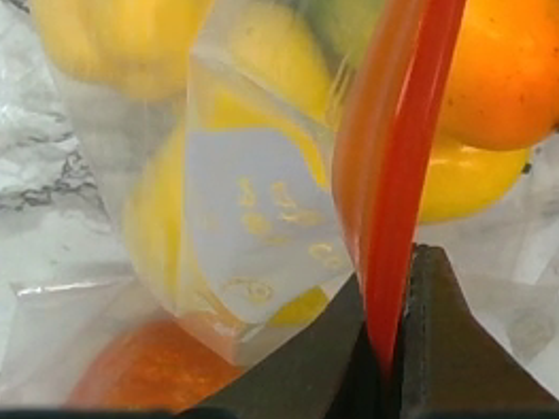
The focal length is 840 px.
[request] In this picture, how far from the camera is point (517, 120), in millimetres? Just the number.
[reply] 220
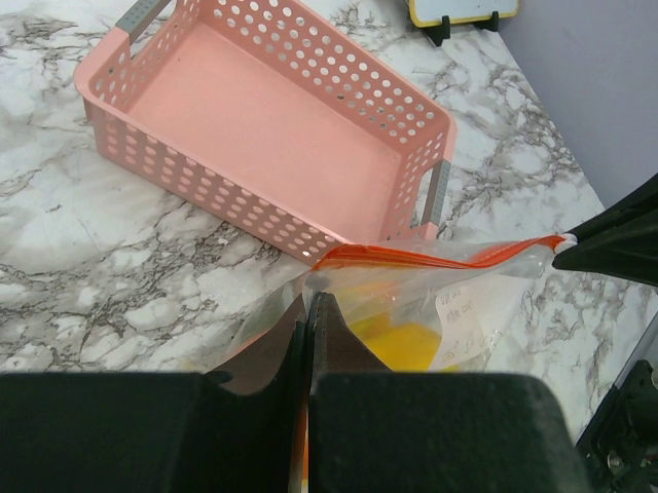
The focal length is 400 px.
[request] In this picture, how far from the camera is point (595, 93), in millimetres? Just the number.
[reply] 678
